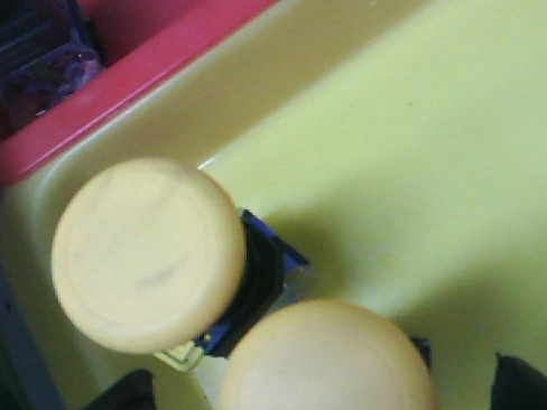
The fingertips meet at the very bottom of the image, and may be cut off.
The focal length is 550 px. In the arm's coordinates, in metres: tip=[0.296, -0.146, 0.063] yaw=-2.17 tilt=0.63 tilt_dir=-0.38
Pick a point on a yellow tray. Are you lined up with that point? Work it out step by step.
Yellow tray: pixel (526, 168)
Going straight down, the gripper lands at: (333, 407)
Offset right in the image ≈ 0.056 m
Offset up in the image ≈ 0.069 m
Image right, in the arm's axes = (cos(yaw), sin(yaw)) = (cos(-2.17), sin(-2.17)) = (-0.564, -0.826)
Image up, in the arm's axes = (-sin(yaw), cos(yaw)) = (0.826, -0.564)
Move = offset right · image right + offset up · image up = 0.056 · (-0.564, -0.826) + 0.069 · (0.826, -0.564) = (0.025, -0.085) m
Target = tip + move = (0.296, -0.146) + (0.025, -0.085) = (0.321, -0.231) m
Length of the move = √(0.025² + (-0.085)²) = 0.089 m
Lined up (within 0.02 m)? 0.089 ≥ 0.02, so no
